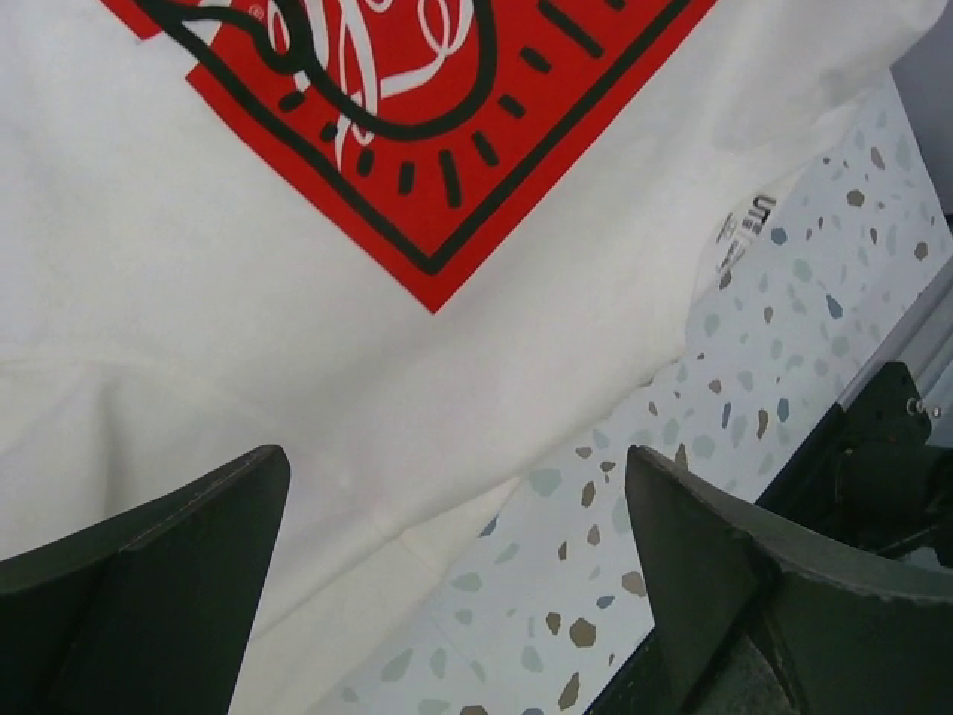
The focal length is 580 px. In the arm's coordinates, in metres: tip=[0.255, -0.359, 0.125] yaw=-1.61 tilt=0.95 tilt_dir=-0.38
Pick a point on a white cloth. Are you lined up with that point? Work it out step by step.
White cloth: pixel (194, 319)
Spot straight below the gripper: (351, 424)
Error right in the image ≈ -0.063 m
Error up in the image ≈ 0.043 m
Image right, in the arm's axes = (cos(yaw), sin(yaw)) = (cos(-1.61), sin(-1.61)) = (-0.039, -0.999)
Image up, in the arm's axes = (-sin(yaw), cos(yaw)) = (0.999, -0.039)
Move = error right · image right + error up · image up = -0.063 · (-0.039, -0.999) + 0.043 · (0.999, -0.039) = (0.045, 0.061) m
New position = tip + move = (0.255, -0.359) + (0.045, 0.061) = (0.300, -0.298) m
Length of the move = √(0.045² + 0.061²) = 0.076 m
Lined up (within 0.02 m)? 0.076 ≥ 0.02, so no
